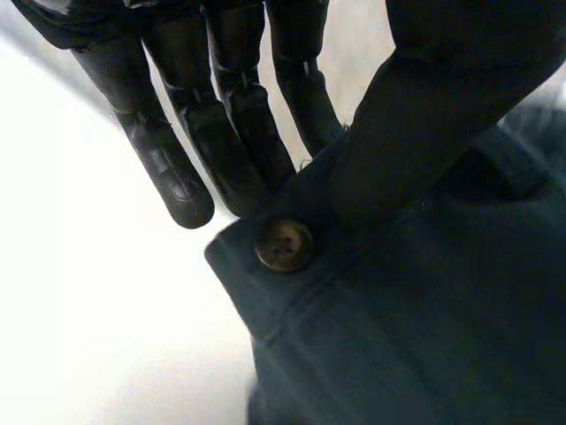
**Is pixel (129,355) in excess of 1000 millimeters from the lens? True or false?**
False.

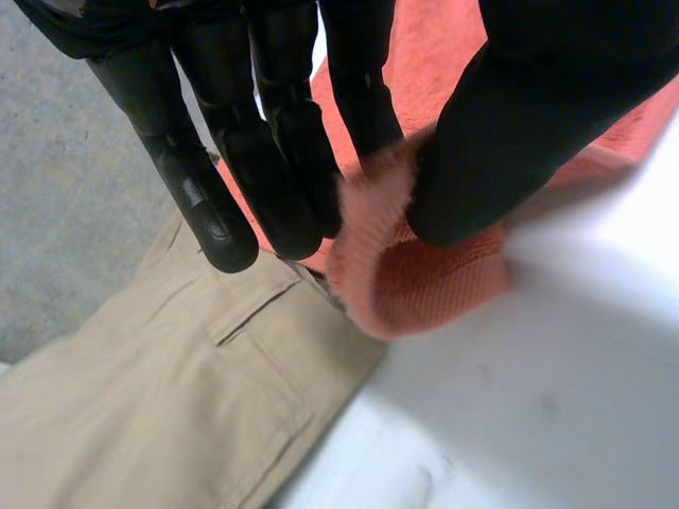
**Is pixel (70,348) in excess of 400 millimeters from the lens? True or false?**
False.

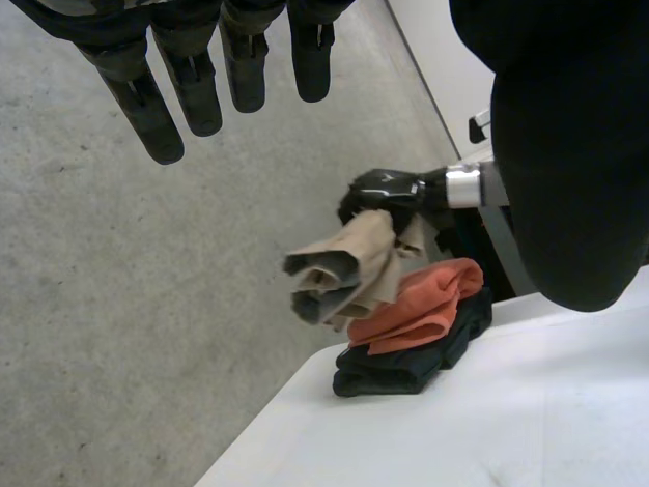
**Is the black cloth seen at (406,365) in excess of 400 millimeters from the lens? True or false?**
True.

